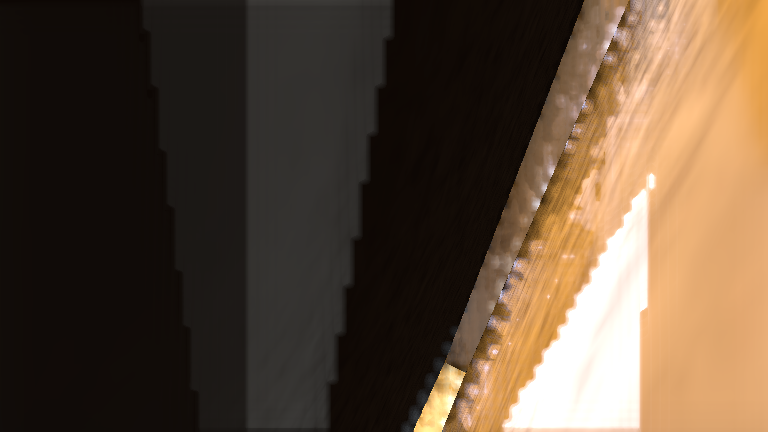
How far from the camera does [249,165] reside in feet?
0.543

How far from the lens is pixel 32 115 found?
9.2cm

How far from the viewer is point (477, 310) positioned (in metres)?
2.368

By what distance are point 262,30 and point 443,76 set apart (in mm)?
223

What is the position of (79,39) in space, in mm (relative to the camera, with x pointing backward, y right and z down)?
(-94, -57, -33)

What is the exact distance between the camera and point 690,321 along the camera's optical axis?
88mm

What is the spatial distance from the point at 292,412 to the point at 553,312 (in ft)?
0.585

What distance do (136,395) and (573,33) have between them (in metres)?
1.702

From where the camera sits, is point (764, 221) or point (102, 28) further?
point (102, 28)

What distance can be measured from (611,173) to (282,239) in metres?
0.178

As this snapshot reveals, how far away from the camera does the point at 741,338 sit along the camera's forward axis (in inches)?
2.73

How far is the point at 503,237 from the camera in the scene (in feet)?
6.877

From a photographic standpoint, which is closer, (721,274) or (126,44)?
(721,274)

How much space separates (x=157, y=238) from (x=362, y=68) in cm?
11.9

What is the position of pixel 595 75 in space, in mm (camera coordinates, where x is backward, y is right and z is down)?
(-1625, 678, -451)

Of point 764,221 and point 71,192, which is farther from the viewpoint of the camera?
point 71,192

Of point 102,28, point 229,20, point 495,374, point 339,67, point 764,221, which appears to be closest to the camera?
point 764,221

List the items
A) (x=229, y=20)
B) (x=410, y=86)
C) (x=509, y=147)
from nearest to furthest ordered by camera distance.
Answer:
(x=229, y=20) → (x=410, y=86) → (x=509, y=147)

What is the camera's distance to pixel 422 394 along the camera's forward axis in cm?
181.7

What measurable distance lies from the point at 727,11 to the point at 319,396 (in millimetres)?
336

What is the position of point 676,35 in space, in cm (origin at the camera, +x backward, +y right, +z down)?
(-24.8, 14.3, -8.8)

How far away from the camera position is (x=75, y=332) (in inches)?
4.83

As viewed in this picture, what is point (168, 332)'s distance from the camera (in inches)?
6.30
